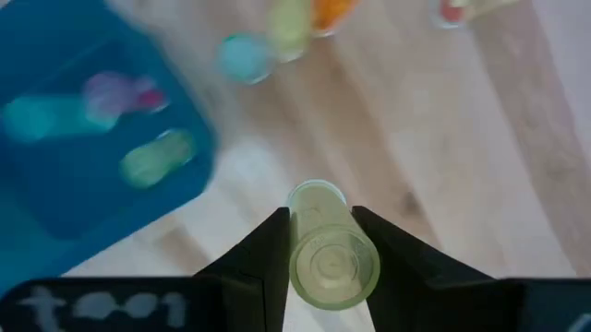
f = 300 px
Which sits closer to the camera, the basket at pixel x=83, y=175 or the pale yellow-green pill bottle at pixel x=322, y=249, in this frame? pale yellow-green pill bottle
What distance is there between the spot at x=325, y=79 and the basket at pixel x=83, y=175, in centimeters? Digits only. 19.8
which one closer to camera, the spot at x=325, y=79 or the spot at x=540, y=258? spot at x=325, y=79
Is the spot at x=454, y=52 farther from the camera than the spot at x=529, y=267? No
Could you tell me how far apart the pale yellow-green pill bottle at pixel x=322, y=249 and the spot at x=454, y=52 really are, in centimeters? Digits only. 20.5
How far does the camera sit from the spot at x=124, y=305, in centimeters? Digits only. 3.5
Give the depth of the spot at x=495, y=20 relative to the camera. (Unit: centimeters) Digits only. 21.0
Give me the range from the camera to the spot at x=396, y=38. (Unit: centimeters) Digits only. 21.1
